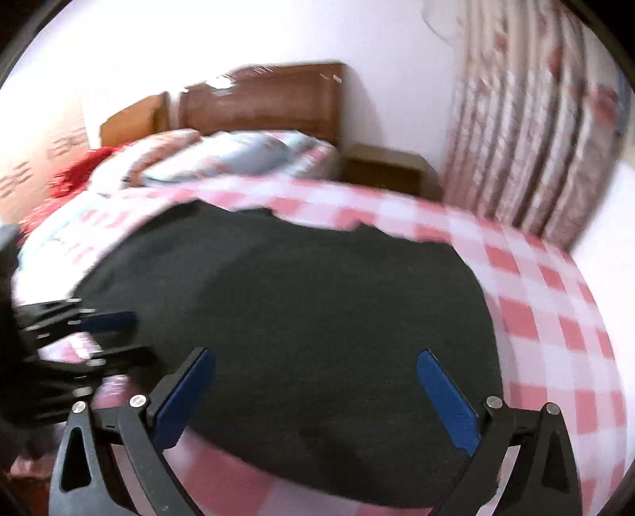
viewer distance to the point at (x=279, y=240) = 0.269 m
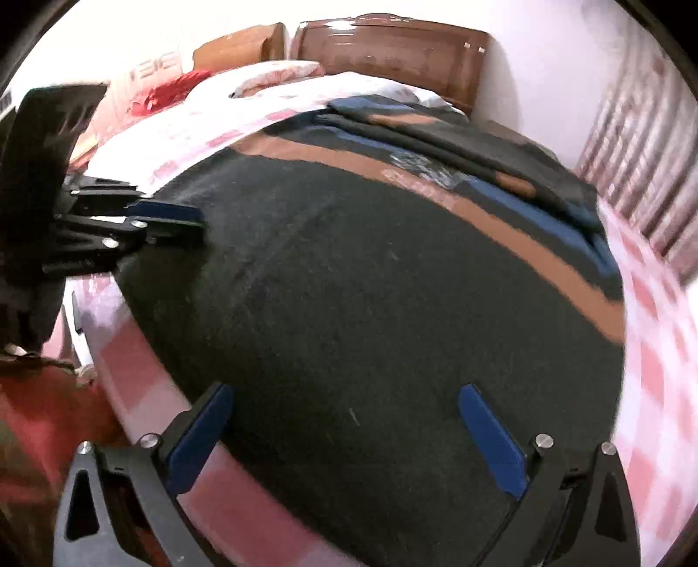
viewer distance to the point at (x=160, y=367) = 0.125 m
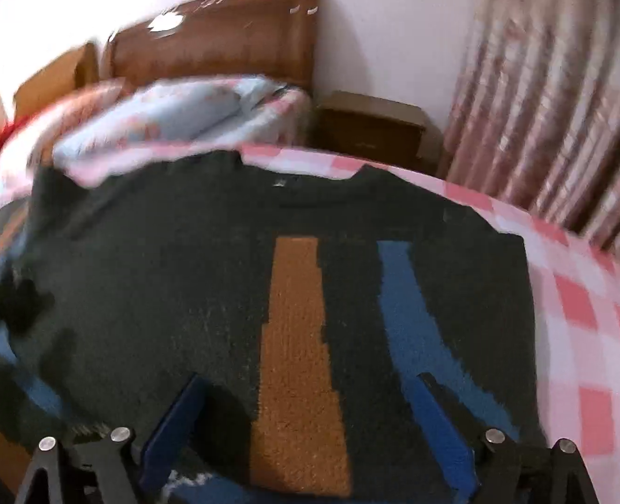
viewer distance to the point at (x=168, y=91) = 0.914 m
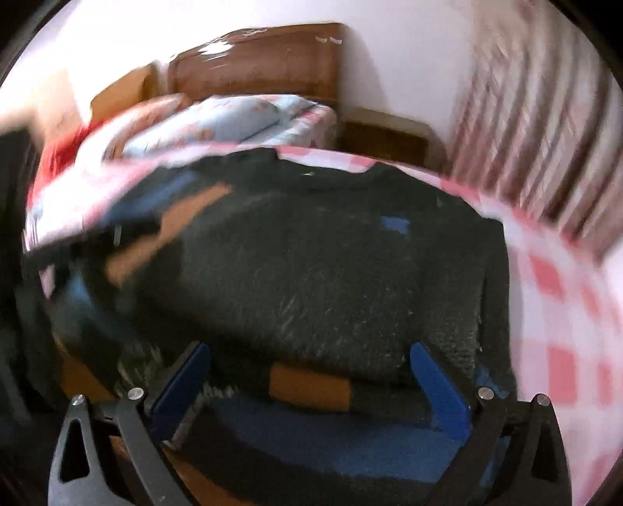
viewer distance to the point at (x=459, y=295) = 0.117 m
